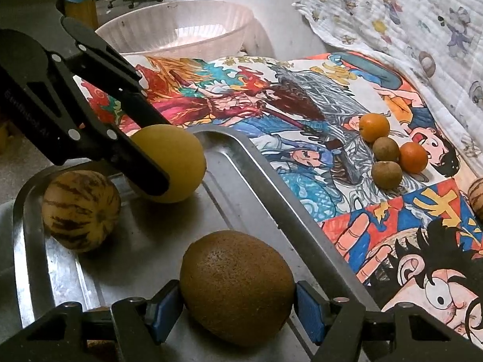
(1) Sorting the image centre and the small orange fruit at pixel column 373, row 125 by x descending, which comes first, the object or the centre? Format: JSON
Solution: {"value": "the object"}
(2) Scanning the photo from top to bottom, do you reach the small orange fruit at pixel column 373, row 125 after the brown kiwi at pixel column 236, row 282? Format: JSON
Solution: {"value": "no"}
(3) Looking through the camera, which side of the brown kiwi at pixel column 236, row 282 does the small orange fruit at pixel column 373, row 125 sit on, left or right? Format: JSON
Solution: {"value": "right"}
